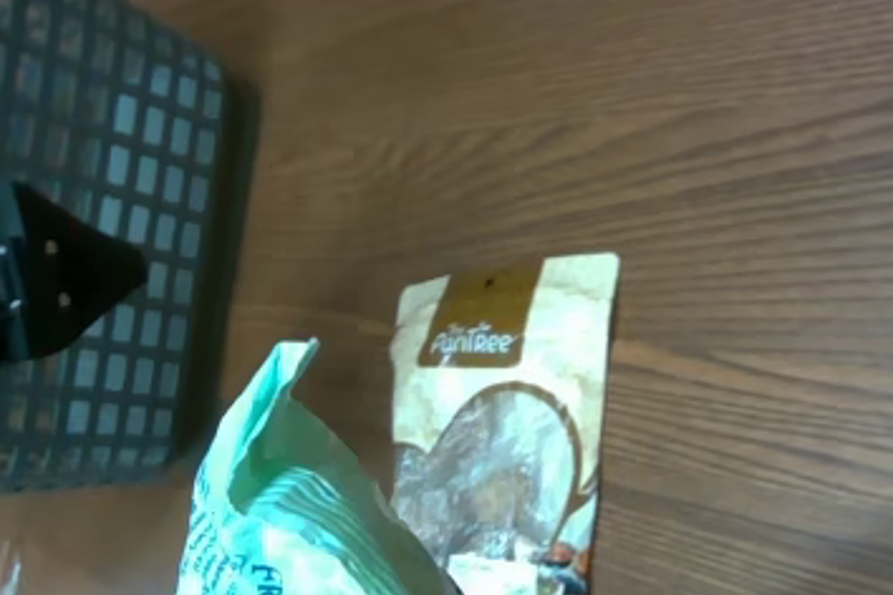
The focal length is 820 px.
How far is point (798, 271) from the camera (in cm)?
36.5
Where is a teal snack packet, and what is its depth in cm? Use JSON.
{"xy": [314, 581], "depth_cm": 9.5}
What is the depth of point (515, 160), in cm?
48.4
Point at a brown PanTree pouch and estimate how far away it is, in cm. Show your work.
Pixel: (498, 354)
Opposite edges: (398, 462), (596, 478)
Span in pixels = √((596 − 398)² + (478 − 462)²) = 199 px
Actual span ≈ 11.3 cm
Depth = focal length × actual span ÷ span in pixels = 820 × 11.3 ÷ 199 = 46.6 cm
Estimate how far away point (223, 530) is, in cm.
11.1
